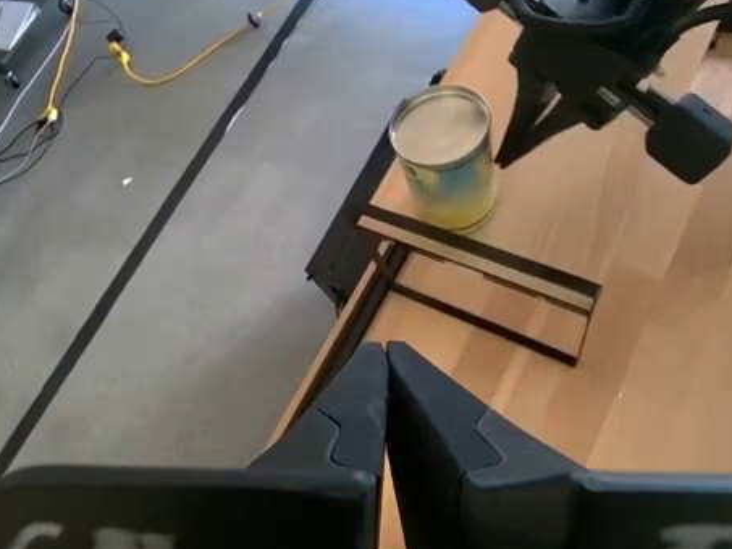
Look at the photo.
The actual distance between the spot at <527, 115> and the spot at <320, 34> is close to 1.99 m.
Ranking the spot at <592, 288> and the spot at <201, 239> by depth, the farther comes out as the spot at <201, 239>.
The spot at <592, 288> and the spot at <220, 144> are 1.87 m apart.
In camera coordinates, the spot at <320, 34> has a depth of 2.11 m.
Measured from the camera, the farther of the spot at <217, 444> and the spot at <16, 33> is the spot at <16, 33>.
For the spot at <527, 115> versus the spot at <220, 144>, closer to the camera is the spot at <527, 115>.
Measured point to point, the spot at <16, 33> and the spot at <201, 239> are 1.87 m apart.
